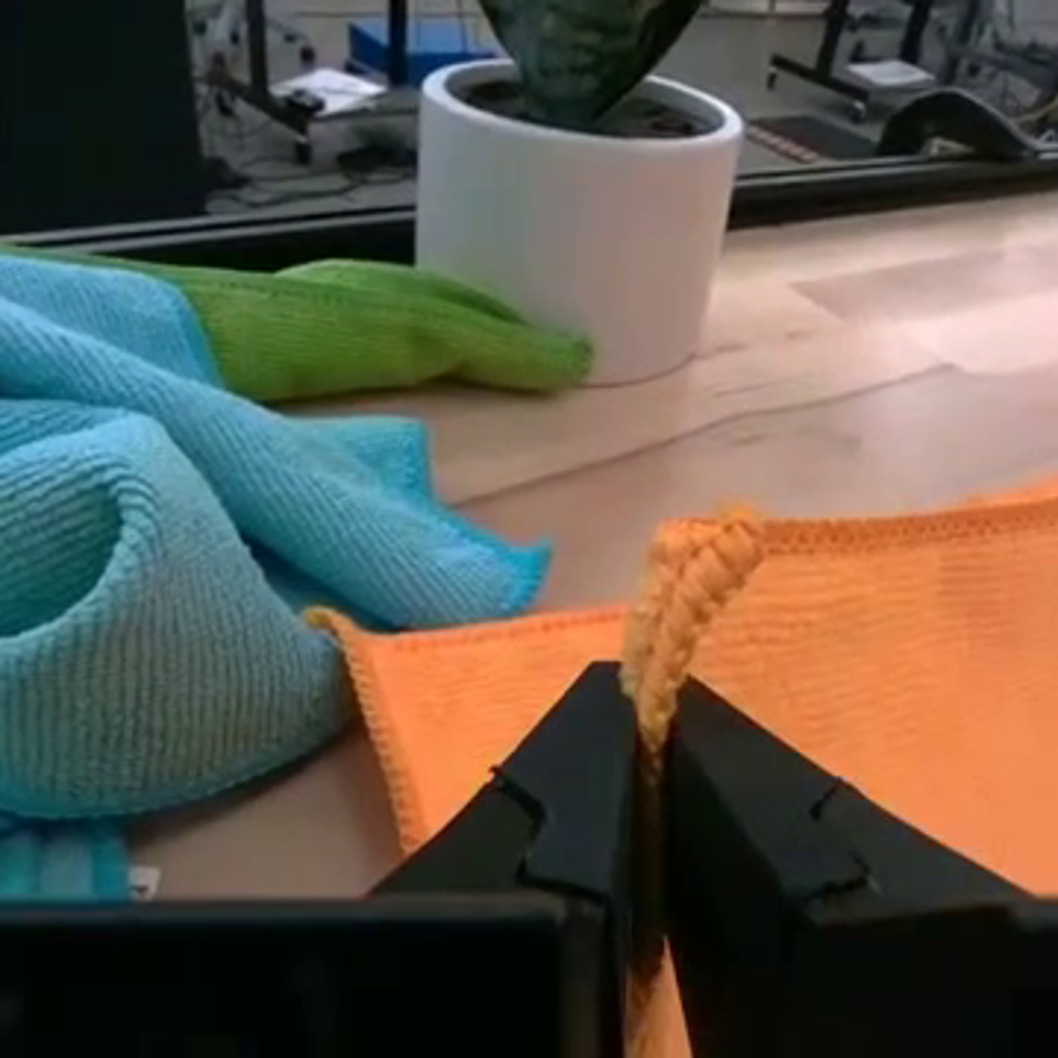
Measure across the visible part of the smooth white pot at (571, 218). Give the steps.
Physical size: about 9.3 cm
Opposite edges: (417, 205), (720, 243)
Size in pixels = sqrt((720 - 417)^2 + (243 - 205)^2) = 305 px
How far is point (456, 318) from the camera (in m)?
0.265
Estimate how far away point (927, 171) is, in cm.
46.9
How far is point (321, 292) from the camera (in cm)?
25.4
